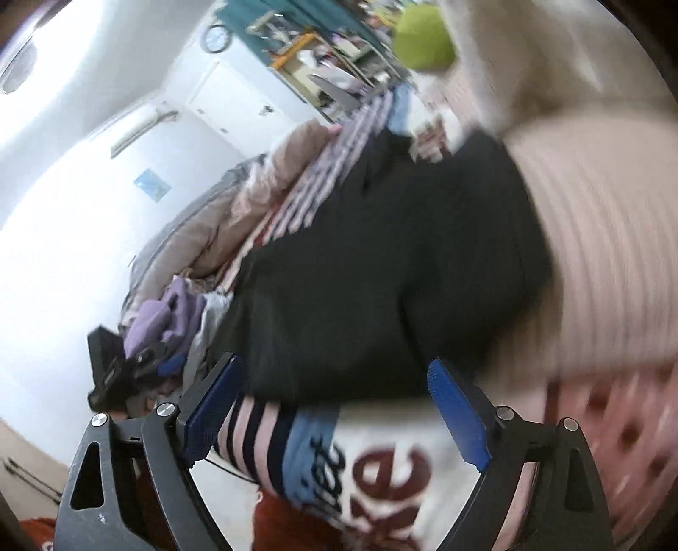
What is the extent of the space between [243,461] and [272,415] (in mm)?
94

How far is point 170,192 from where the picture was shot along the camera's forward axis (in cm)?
240.6

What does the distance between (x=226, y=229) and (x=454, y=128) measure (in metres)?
0.788

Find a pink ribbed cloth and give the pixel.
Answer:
(601, 254)

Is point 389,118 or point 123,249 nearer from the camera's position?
point 389,118

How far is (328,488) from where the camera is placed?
0.648 feet

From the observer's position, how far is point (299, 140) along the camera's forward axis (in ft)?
3.005

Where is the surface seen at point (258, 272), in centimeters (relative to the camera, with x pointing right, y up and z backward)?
(-13.8, 2.7, -46.7)

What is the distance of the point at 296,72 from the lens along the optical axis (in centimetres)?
213.7

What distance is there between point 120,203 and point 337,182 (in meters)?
2.641

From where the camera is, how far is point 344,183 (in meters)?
0.511

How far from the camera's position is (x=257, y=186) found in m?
0.903

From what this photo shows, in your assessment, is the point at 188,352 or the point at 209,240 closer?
the point at 188,352

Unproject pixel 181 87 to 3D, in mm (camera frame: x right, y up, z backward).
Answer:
(-2137, 2788, -2357)

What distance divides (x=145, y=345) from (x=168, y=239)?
44.4 centimetres

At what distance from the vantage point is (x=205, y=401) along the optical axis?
0.076 m

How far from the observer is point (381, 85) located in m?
1.401
